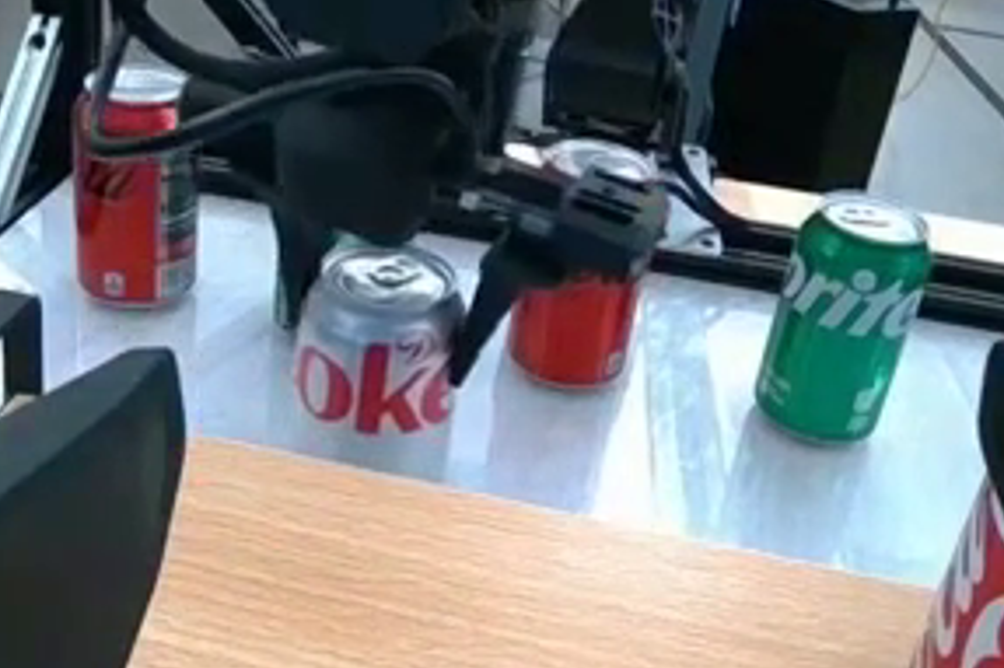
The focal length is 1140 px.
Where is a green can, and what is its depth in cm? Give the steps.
Pixel: (858, 264)
Opposite edges: (811, 440), (877, 201)
Size in the image = √((877 - 811)² + (440 - 201)²) = 248 px
Actual size ≈ 12.8 cm
Distance from the camera = focal length × actual size / size in the image = 1140 × 12.8 / 248 = 58.8 cm
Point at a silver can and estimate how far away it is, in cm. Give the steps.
Pixel: (386, 302)
Opposite edges: (297, 332), (450, 351)
Size in the image = √((450 - 297)² + (351 - 332)²) = 154 px
Actual size ≈ 6.3 cm
Distance from the camera = focal length × actual size / size in the image = 1140 × 6.3 / 154 = 46.6 cm
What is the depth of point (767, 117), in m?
2.935
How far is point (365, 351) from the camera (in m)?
0.447
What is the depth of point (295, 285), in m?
0.598
